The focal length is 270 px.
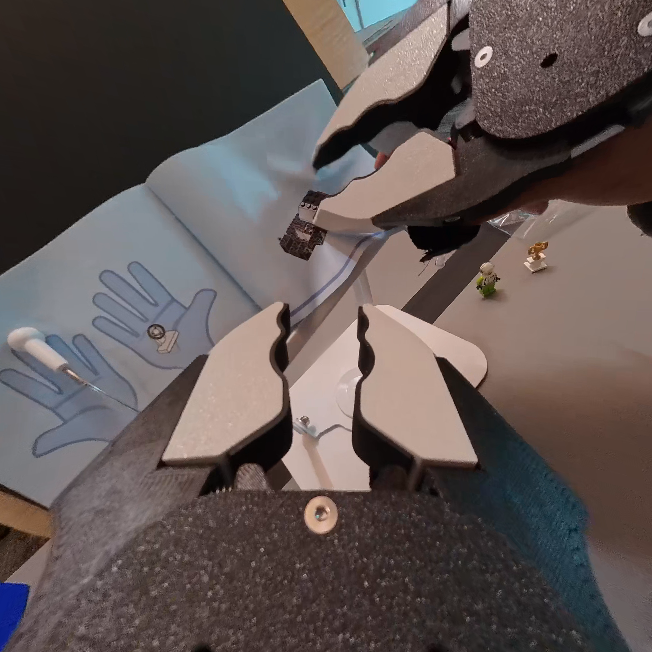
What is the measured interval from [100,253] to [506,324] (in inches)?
13.34

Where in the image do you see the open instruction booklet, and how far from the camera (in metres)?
(211,247), 0.144 metres

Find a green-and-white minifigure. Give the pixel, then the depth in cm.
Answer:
(488, 282), 30.7 cm

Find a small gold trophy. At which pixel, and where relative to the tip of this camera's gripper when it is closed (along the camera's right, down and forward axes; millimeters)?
[537,255], offset (236, -69, 161)

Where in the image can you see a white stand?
(455, 356)

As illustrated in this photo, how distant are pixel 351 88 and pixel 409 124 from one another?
0.035 meters

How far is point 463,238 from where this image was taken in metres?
0.136

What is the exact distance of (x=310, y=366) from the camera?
1.199ft

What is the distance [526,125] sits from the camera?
0.086m

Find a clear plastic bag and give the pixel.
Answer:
(525,222)

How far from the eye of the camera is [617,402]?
21.6 centimetres

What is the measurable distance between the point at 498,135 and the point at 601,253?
1.020 feet

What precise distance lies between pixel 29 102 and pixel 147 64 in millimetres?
53

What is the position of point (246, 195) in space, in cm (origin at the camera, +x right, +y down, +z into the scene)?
(-4.2, -7.0, 14.6)

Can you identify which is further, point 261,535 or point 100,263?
point 100,263

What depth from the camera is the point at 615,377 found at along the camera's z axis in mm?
226

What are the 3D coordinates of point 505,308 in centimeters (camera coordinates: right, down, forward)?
(19.7, -2.0, 30.1)

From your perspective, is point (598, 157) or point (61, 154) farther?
point (61, 154)

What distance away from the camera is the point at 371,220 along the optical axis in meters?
0.134

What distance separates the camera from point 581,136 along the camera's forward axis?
84 millimetres

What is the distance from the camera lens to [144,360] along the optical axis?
131 millimetres

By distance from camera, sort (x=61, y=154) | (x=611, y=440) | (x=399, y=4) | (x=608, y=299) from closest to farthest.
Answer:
(x=61, y=154) < (x=611, y=440) < (x=608, y=299) < (x=399, y=4)
